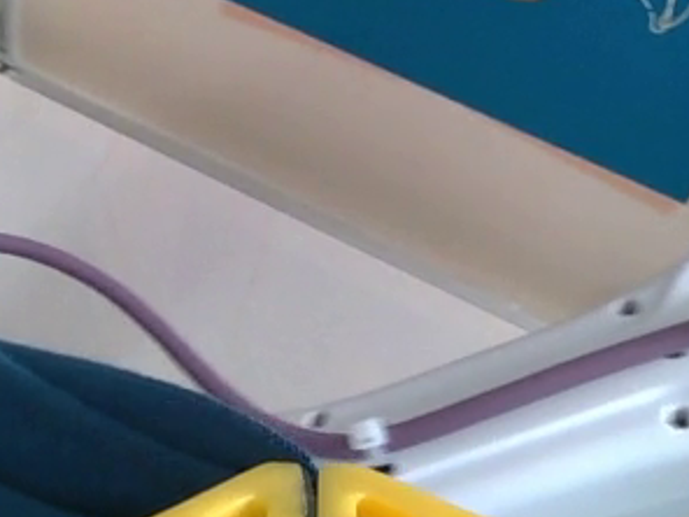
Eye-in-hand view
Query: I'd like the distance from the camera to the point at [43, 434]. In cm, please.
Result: The point at [43, 434] sits 17.9 cm from the camera.
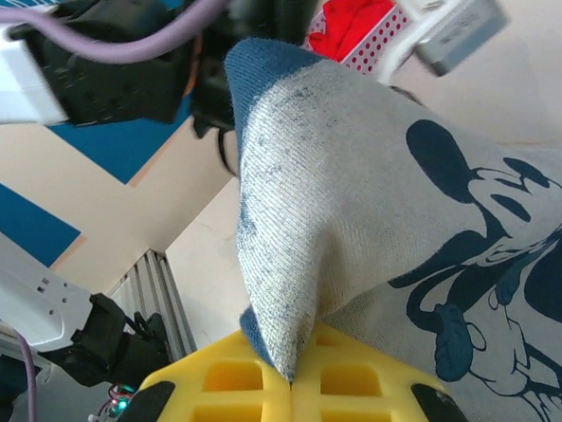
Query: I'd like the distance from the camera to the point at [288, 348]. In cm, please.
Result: The point at [288, 348] sits 6.8 cm from the camera.
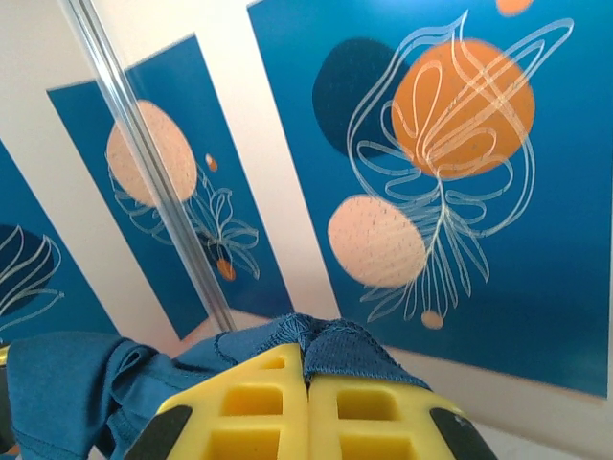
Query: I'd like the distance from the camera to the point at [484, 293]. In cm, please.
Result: The point at [484, 293] sits 53.6 cm from the camera.
